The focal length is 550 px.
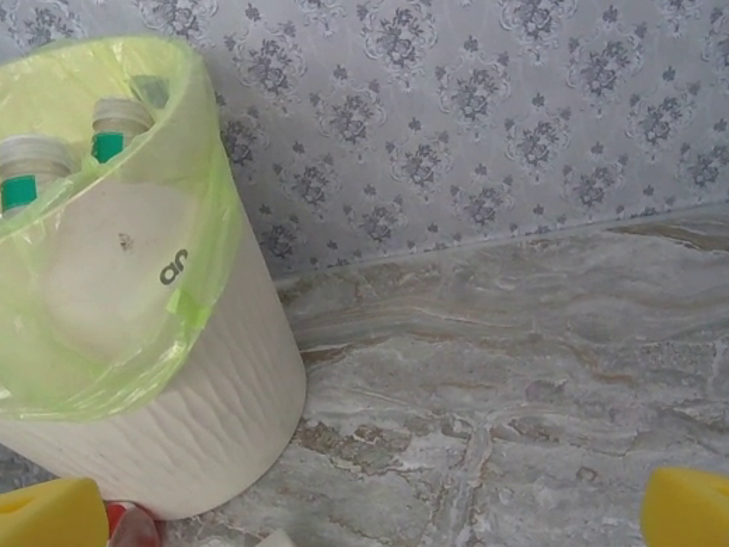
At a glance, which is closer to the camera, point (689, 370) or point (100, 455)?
point (100, 455)

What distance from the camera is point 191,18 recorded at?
461mm

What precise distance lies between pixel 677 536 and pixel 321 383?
44.5cm

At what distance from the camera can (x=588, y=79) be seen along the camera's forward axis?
49.7cm

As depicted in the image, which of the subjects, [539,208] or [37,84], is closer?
[37,84]

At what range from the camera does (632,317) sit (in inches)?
19.31

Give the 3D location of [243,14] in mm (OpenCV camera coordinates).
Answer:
(-100, -214, 459)

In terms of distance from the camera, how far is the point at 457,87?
503 mm

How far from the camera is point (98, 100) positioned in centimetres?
41.4

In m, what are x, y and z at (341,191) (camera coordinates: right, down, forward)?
(-0.024, -0.086, 0.580)

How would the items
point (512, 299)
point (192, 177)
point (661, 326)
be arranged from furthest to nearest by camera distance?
point (512, 299), point (661, 326), point (192, 177)

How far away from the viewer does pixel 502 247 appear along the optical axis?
0.591 metres

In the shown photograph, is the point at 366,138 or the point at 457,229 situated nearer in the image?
the point at 366,138

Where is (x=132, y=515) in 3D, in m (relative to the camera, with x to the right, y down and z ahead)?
(-0.173, 0.180, 0.400)

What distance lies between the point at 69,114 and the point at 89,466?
0.273 meters

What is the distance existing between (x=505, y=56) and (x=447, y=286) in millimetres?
224

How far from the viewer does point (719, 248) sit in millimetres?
524

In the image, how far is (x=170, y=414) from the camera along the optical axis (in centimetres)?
35.0

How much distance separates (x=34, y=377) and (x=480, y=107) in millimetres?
423

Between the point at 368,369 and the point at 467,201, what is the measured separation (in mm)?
213

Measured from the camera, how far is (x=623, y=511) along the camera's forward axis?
14.86 inches

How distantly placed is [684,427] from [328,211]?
0.388 meters

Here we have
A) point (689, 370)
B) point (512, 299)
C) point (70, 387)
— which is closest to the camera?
point (70, 387)
